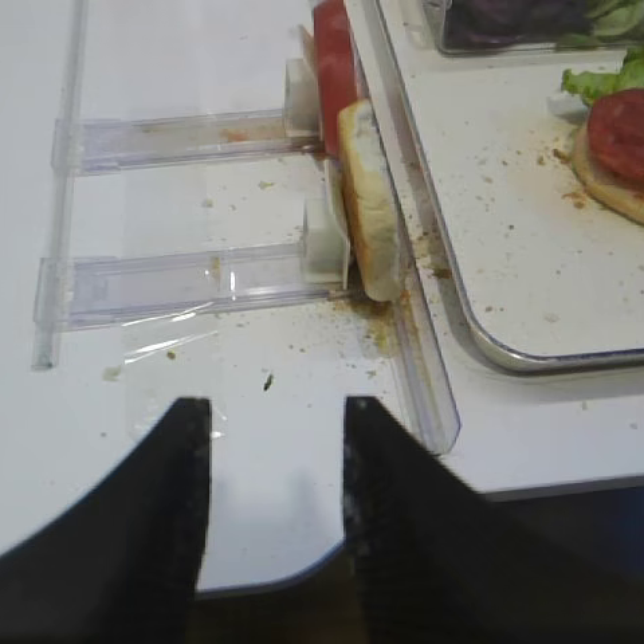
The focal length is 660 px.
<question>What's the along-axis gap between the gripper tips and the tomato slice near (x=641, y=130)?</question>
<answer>9.3 inches from the fingertips.</answer>
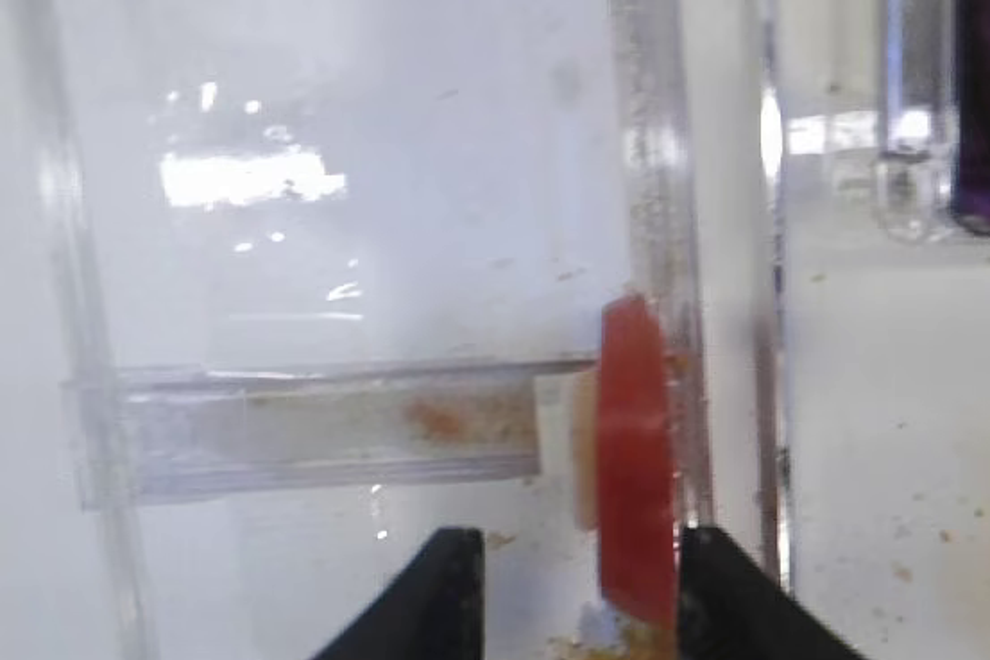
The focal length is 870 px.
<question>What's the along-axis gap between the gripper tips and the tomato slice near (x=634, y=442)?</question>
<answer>2.6 inches from the fingertips.</answer>
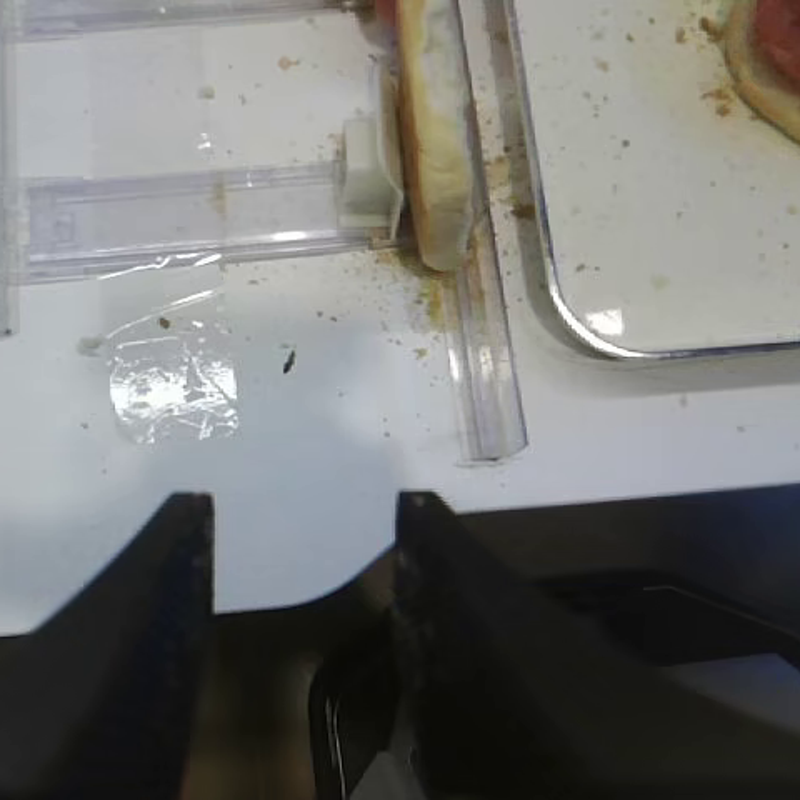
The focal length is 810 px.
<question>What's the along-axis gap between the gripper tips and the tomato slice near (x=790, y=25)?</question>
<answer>8.2 inches from the fingertips.</answer>
